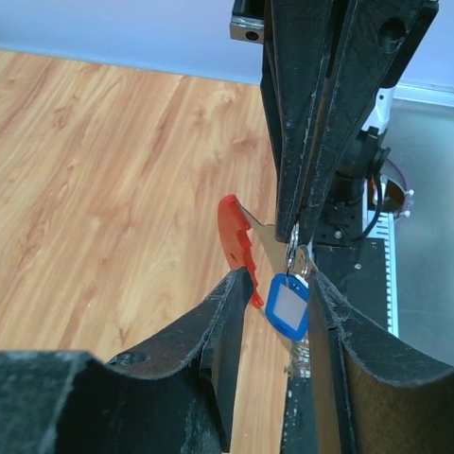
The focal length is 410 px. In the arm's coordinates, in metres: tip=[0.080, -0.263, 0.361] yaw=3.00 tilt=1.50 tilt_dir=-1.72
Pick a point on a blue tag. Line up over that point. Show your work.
Blue tag: at (287, 302)
Where the gripper would land: (272, 304)
Gap right in the image ≈ 0.006 m
Gap up in the image ≈ 0.001 m
Image right, in the arm's axes = (cos(yaw), sin(yaw)) = (cos(3.00), sin(3.00)) = (-0.990, 0.141)
Image up, in the arm's axes = (-sin(yaw), cos(yaw)) = (-0.141, -0.990)
Move = gap right × image right + gap up × image up = 0.006 × (-0.990, 0.141) + 0.001 × (-0.141, -0.990) = (-0.006, 0.000) m
Goal = tip + move = (0.080, -0.263) + (-0.006, 0.000) = (0.074, -0.263) m
Length of the move = √((-0.006)² + 0.000²) = 0.006 m
Lined up to begin with (within 0.02 m)? 0.006 < 0.02, so yes
